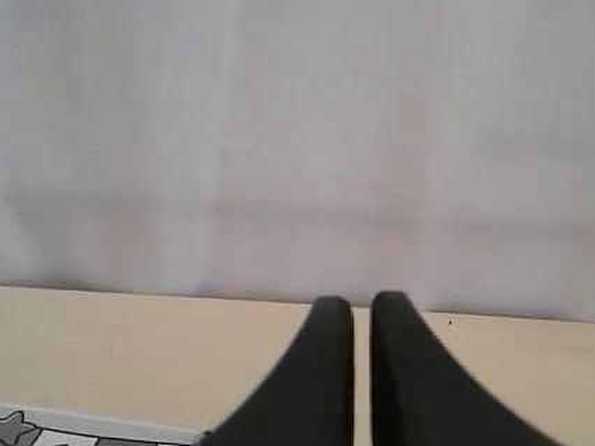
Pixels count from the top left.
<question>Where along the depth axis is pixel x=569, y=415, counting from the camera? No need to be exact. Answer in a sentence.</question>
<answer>It's about 0.62 meters away.</answer>
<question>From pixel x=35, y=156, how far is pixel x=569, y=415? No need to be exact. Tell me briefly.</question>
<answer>About 0.58 meters apart.</answer>
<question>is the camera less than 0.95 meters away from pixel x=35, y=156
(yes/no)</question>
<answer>Yes.</answer>
